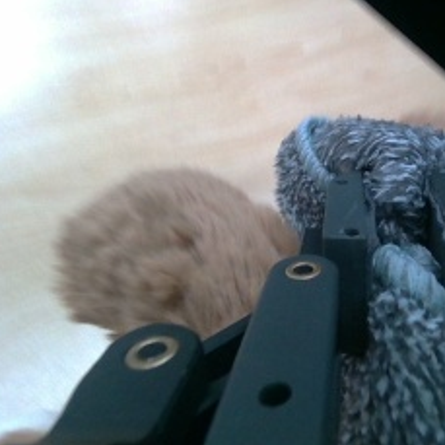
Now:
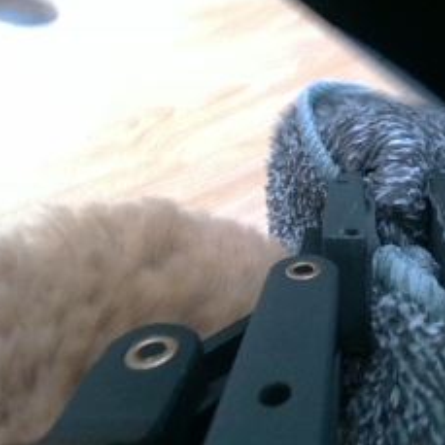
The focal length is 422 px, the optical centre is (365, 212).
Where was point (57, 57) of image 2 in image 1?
[148, 11]
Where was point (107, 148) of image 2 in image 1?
[196, 88]
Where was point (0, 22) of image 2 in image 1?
out of view
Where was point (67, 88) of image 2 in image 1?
[158, 37]
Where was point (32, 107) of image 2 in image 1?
[134, 50]
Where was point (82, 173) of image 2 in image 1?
[179, 105]
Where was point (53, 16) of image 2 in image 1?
out of view
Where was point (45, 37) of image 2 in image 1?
out of view
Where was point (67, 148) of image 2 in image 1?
[165, 84]
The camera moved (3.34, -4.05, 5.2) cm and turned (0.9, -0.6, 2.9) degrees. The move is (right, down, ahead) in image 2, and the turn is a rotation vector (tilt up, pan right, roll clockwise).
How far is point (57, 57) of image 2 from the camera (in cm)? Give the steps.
Match in image 1: (148, 11)
Lens distortion: small
With the camera's turn undone = (148, 11) rotated by (-0.9, 0.6, -2.9) degrees = (145, 31)
Shift in x = 145 - 57 = 88 px
Pixels from centre = 145 - 365 = -220 px
Depth = (focal length × move right - pixels from centre × move ahead) / shift = (422 × 3.34 - (-220) × 5.2) / 88 = (1409.48 - (-1144)) / 88 = 2553.48 / 88 = 29.0 cm
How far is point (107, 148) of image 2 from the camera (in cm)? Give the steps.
Match in image 1: (196, 88)
Lens distortion: small
With the camera's turn undone = (196, 88) rotated by (-0.9, 0.6, -2.9) degrees = (196, 104)
Shift in x = 196 - 107 = 89 px
Pixels from centre = 196 - 365 = -169 px
Depth = (focal length × move right - pixels from centre × move ahead) / shift = (422 × 3.34 - (-169) × 5.2) / 89 = (1409.48 - (-878.8)) / 89 = 2288.28 / 89 = 25.7 cm
